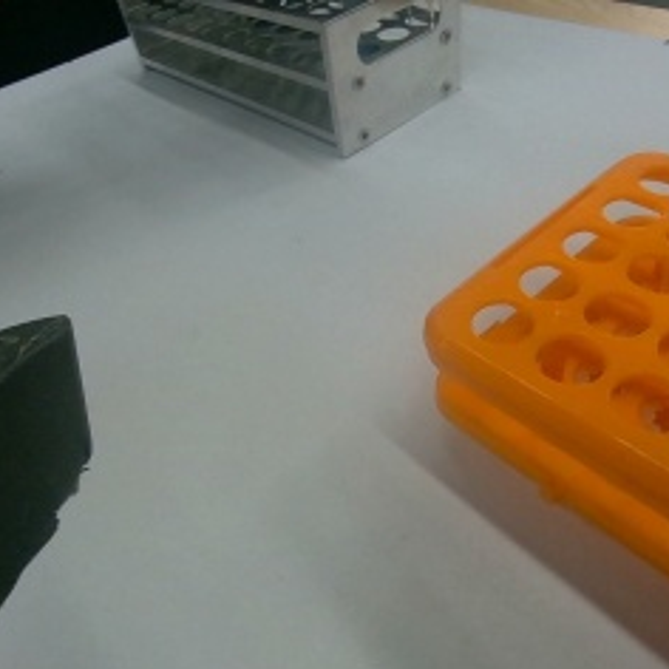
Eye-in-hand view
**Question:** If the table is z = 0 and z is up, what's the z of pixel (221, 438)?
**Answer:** 0.0 cm

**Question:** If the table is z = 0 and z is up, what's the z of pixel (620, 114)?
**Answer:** 0.0 cm

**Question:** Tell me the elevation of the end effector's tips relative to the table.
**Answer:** 9.1 cm

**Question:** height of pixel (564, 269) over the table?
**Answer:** 4.8 cm

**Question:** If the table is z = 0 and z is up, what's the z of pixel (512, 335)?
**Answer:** 4.5 cm

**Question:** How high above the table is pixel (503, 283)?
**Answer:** 4.9 cm

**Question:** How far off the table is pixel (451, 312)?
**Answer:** 4.8 cm

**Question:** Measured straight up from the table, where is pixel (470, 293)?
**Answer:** 4.8 cm

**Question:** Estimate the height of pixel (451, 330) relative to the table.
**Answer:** 4.7 cm

